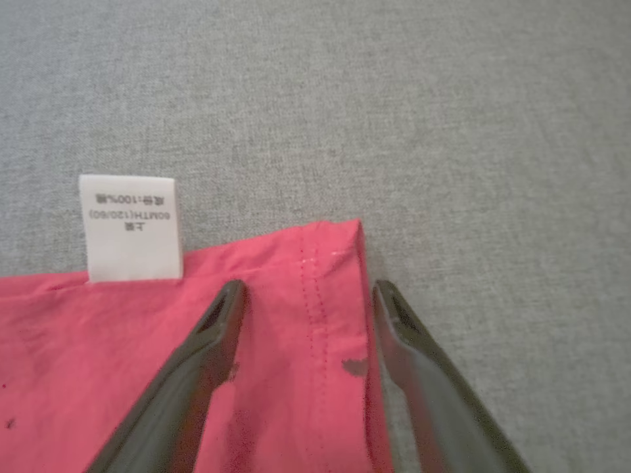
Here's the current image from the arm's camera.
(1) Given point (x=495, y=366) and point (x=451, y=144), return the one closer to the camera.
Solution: Between point (x=495, y=366) and point (x=451, y=144), the one that comes first in depth is point (x=495, y=366).
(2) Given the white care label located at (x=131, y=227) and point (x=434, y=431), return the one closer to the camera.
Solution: Between the white care label located at (x=131, y=227) and point (x=434, y=431), the one that comes first in depth is point (x=434, y=431).
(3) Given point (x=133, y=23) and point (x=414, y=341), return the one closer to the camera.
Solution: Between point (x=133, y=23) and point (x=414, y=341), the one that comes first in depth is point (x=414, y=341).
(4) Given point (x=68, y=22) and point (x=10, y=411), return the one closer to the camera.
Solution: Between point (x=68, y=22) and point (x=10, y=411), the one that comes first in depth is point (x=10, y=411).
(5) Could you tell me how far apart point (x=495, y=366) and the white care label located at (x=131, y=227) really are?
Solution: The vector from point (x=495, y=366) to the white care label located at (x=131, y=227) has a length of 13.1 cm.
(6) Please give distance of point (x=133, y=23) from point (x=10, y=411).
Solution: Measured in 3D, the distance from point (x=133, y=23) to point (x=10, y=411) is 18.2 cm.
